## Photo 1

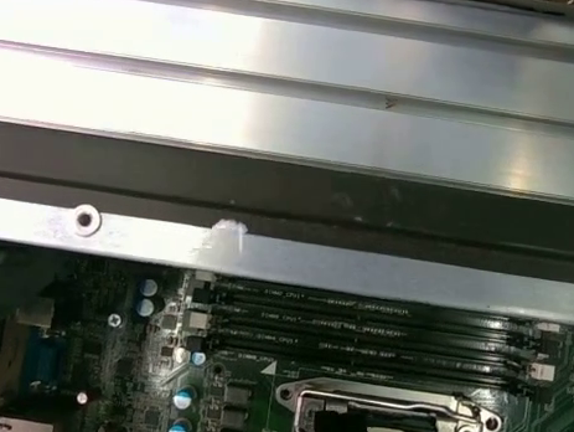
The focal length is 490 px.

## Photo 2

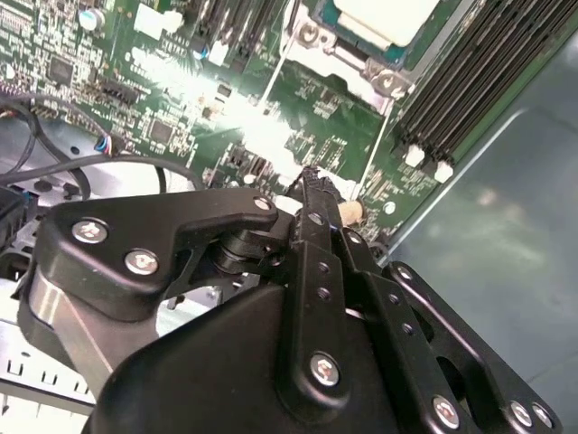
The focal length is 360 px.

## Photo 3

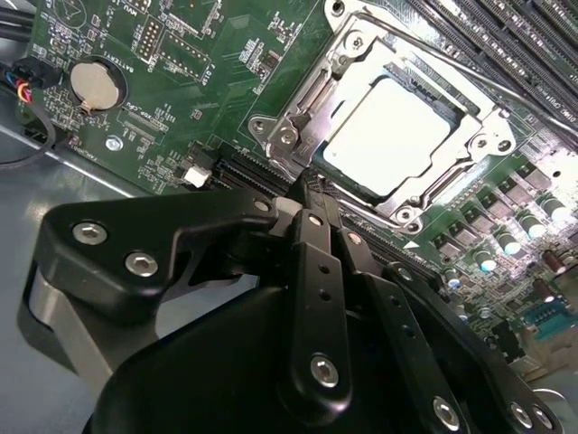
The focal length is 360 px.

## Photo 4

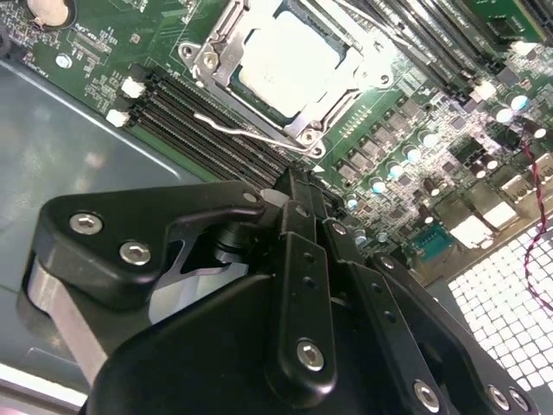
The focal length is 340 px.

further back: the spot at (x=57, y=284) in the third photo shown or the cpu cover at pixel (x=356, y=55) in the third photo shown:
The cpu cover at pixel (x=356, y=55) in the third photo shown
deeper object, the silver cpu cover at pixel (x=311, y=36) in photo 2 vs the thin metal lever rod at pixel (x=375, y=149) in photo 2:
The thin metal lever rod
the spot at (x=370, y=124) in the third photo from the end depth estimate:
202 mm
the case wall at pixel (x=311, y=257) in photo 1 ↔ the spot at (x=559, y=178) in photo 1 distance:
220 mm
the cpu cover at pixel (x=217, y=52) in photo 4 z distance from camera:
180 mm
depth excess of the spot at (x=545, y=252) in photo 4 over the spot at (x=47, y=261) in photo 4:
118 mm
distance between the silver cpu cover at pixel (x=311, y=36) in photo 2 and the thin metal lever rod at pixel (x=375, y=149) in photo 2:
73 mm
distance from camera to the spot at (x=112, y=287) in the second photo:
64 mm
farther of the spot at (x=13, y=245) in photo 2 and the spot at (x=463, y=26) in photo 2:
The spot at (x=13, y=245) in photo 2
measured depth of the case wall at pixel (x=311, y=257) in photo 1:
76 mm
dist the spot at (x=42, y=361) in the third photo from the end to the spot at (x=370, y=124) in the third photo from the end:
229 mm
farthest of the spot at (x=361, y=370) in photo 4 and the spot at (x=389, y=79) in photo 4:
The spot at (x=389, y=79) in photo 4
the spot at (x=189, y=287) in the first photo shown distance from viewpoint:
226 mm
